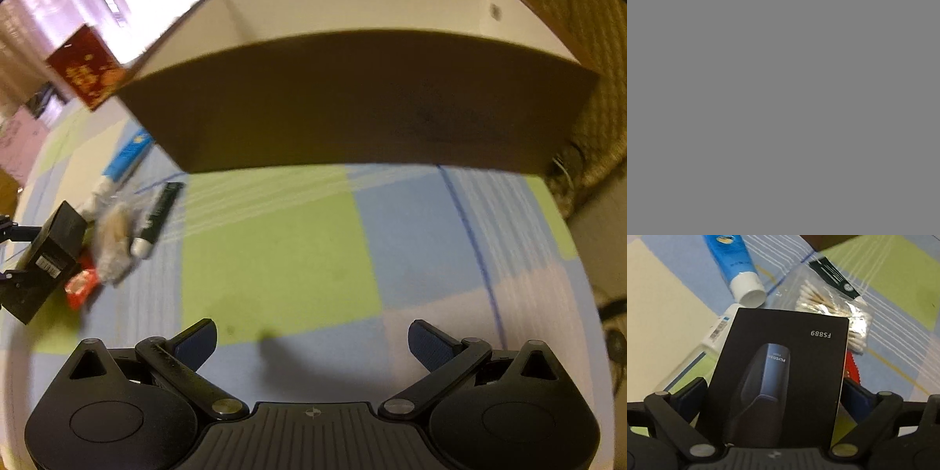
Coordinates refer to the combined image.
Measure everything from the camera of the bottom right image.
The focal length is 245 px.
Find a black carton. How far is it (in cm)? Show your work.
Position in the image: (782, 371)
Endpoints: (714, 373), (841, 387)
Apparent size = √((841 − 714)² + (387 − 373)²) = 128 px
Real size ≈ 7.3 cm
Depth = focal length × real size ÷ apparent size = 245 × 7.3 ÷ 128 = 14.0 cm
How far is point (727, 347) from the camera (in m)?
0.149
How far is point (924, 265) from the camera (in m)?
0.300
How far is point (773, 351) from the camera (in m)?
0.140
